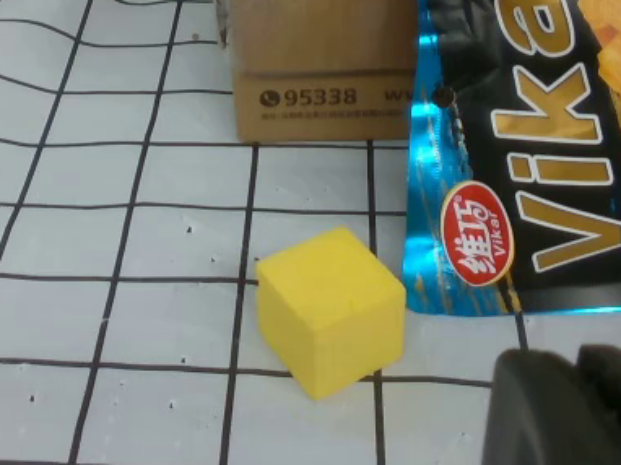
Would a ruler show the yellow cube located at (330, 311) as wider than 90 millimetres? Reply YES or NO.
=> NO.
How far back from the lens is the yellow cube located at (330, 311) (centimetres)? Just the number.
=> 32.3
